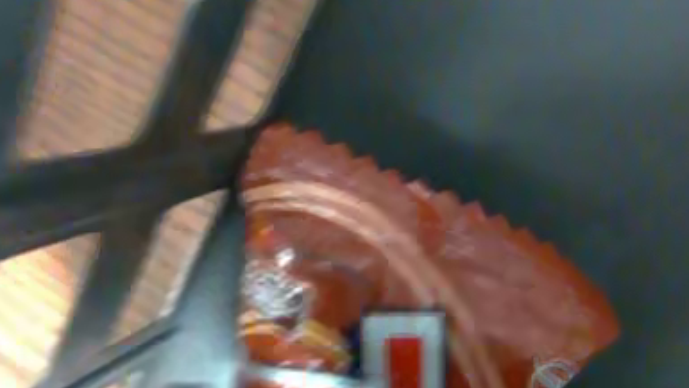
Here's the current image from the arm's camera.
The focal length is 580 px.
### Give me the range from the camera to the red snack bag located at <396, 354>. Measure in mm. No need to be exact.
The depth is 78 mm.

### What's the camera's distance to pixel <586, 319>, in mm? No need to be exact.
80 mm from the camera.

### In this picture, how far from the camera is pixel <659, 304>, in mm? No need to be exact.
Approximately 90 mm.

